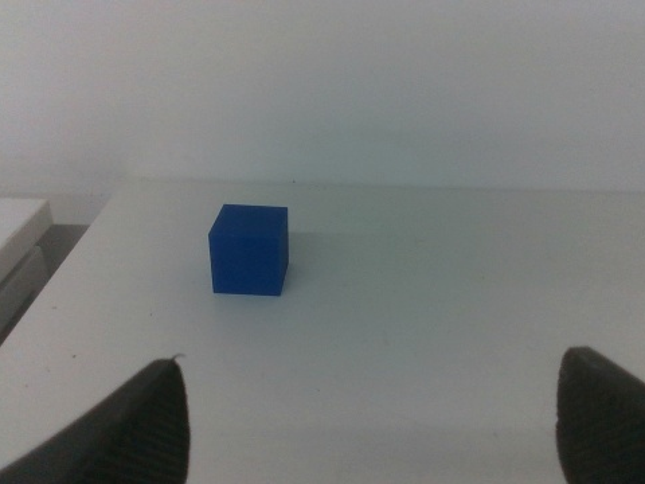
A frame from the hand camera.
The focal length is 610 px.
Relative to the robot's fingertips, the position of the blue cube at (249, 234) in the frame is higher.
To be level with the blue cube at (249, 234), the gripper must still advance 30.7 cm.
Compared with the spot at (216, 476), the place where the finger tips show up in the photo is higher.
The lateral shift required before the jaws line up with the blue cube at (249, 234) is 7.7 cm left.
